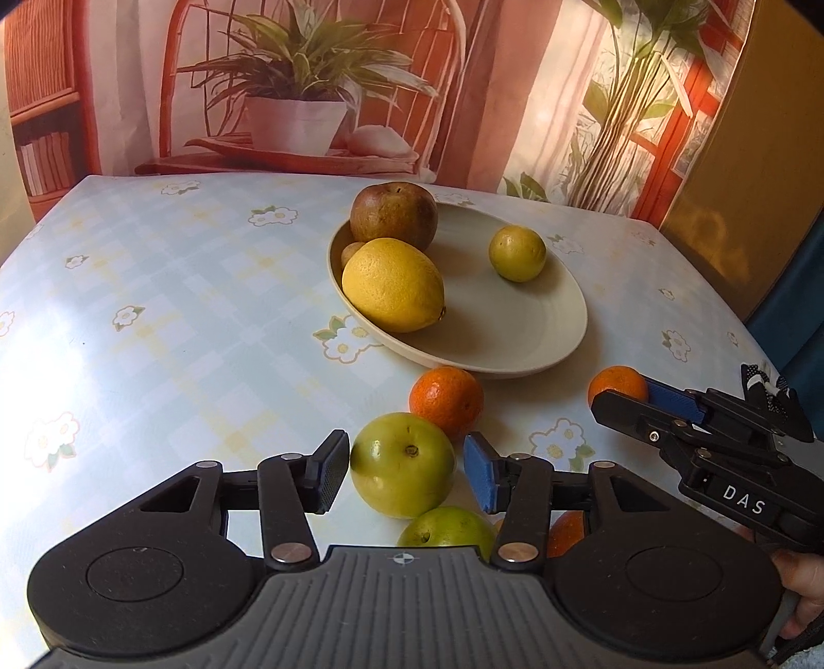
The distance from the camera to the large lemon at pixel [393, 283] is 21 cm.
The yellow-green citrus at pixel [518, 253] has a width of 5 cm.
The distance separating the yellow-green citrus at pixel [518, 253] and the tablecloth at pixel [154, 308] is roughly 27 cm.
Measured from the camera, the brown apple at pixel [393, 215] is 25 cm away.
